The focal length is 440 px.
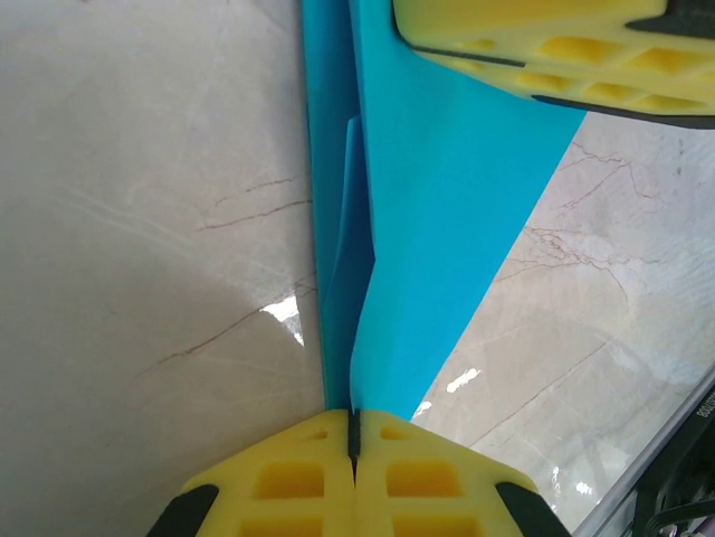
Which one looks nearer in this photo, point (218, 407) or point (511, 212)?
point (218, 407)

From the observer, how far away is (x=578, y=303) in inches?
5.92

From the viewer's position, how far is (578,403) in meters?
0.17

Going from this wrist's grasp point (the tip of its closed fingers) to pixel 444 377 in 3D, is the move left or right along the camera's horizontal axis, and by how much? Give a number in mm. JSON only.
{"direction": "right", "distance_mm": 23}

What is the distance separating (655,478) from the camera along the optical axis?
0.803 ft

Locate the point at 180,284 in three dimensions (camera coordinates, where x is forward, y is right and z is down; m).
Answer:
(0.067, -0.026, 0.002)

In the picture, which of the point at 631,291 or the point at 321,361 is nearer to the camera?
the point at 321,361

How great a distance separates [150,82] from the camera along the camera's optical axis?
0.06m

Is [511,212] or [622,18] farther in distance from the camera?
[511,212]

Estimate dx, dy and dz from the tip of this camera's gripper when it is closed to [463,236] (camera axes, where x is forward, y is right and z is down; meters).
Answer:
(0.010, 0.025, -0.043)

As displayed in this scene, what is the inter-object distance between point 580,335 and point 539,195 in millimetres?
67

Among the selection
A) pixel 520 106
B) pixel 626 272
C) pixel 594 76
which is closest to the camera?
pixel 594 76

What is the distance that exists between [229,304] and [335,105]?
0.04 metres

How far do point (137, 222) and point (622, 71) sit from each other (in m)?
0.08

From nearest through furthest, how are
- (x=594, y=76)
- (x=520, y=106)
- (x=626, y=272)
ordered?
(x=594, y=76) → (x=520, y=106) → (x=626, y=272)

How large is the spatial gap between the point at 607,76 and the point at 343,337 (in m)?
0.07

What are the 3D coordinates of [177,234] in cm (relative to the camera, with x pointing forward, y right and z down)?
(6.5, -2.6, -0.5)

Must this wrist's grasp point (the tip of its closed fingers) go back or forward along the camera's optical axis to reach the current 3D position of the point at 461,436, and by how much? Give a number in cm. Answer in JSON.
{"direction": "forward", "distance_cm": 3.2}

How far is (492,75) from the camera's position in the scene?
0.283 ft

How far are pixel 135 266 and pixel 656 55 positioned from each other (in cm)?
8.1

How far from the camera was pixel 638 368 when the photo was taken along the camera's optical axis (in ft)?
0.67

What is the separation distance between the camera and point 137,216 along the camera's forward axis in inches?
2.42

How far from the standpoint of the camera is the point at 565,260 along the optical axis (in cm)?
13.9

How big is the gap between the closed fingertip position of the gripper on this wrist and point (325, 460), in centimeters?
2.4

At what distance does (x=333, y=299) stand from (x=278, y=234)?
0.02 metres

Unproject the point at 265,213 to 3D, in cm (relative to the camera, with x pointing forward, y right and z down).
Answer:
(7.3, -1.4, -0.9)

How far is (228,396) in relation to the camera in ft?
0.25
